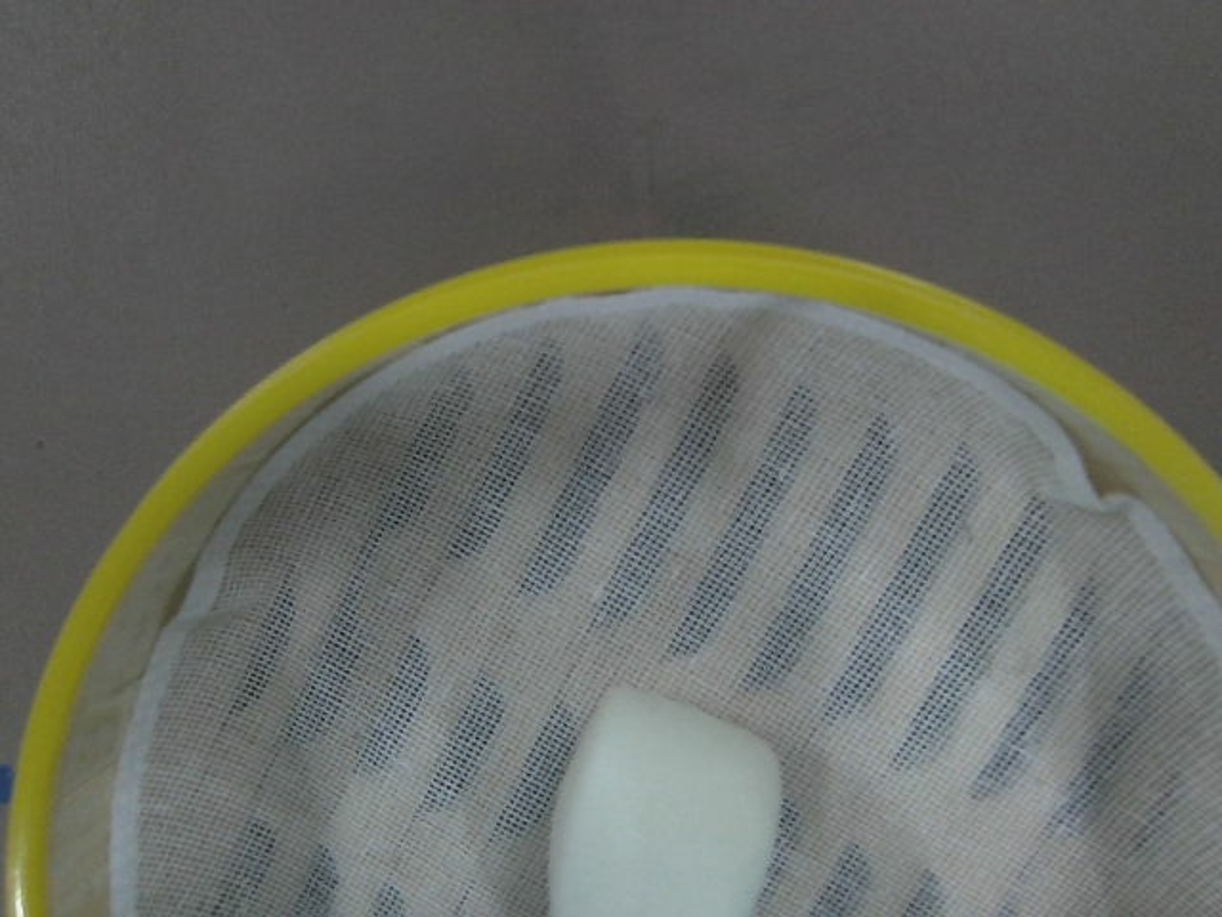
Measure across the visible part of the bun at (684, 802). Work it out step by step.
Real span ~ 3.9 cm
Edges: (556, 802), (779, 802)
Span in pixels = 779 - 556 = 223 px
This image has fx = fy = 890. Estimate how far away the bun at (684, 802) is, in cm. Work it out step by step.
Distance = focal length * real span / span in pixels = 890 * 3.9 / 223 = 15.6 cm
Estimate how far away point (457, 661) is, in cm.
17.3
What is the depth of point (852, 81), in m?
0.18
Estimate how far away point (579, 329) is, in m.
0.15
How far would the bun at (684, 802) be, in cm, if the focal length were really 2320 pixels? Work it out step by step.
Distance = focal length * real span / span in pixels = 2320 * 3.9 / 223 = 40.6 cm
